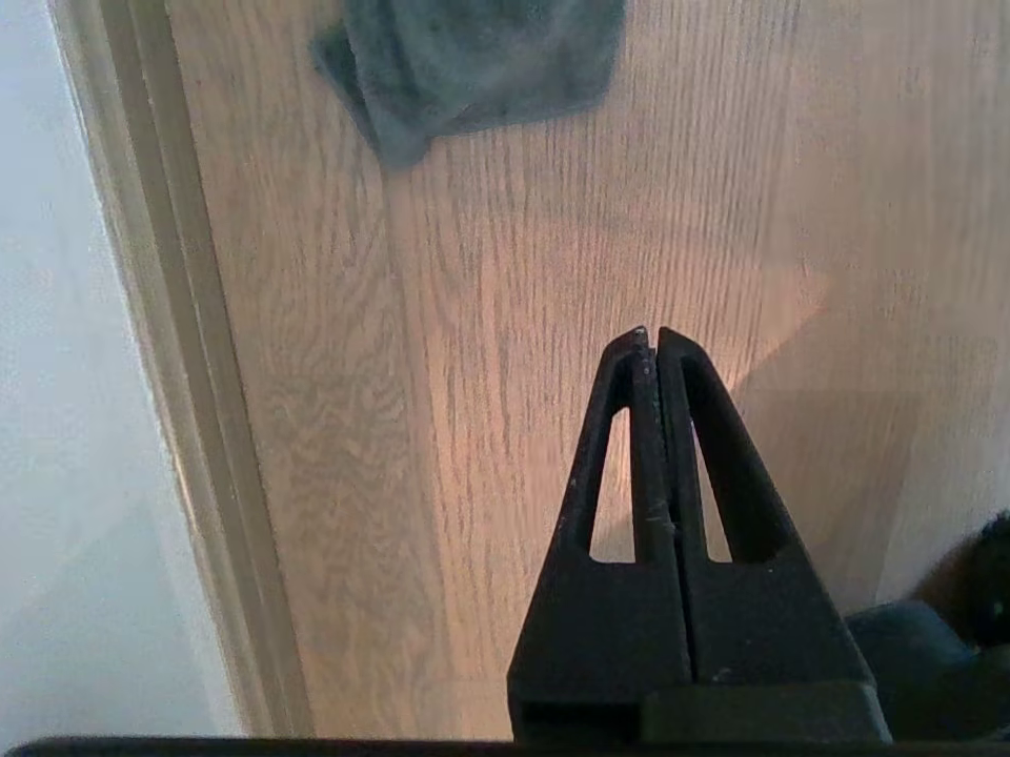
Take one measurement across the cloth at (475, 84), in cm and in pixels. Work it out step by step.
Actual span ≈ 16.8 cm
Opposite edges: (331, 84), (609, 84)
Apparent span = 609 - 331 = 278 px
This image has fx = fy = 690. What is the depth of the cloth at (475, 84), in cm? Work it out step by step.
Depth = focal length × actual span / apparent span = 690 × 16.8 / 278 = 41.7 cm
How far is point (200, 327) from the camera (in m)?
0.44
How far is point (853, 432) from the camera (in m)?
0.52
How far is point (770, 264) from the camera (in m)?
0.47
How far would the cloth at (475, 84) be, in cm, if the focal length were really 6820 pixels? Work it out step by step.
Depth = focal length × actual span / apparent span = 6820 × 16.8 / 278 = 412.1 cm
